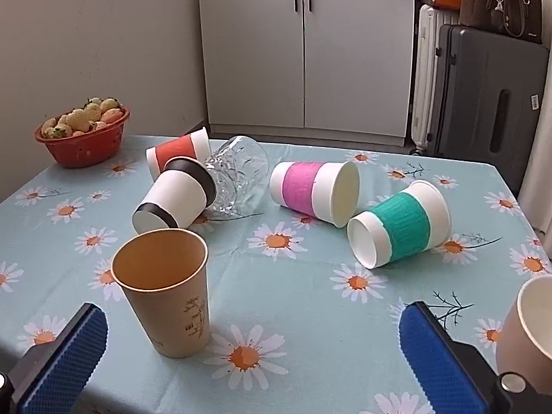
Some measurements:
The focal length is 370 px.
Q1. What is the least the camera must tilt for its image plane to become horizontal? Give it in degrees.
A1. 58 deg

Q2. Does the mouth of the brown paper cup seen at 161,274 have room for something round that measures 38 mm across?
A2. Yes

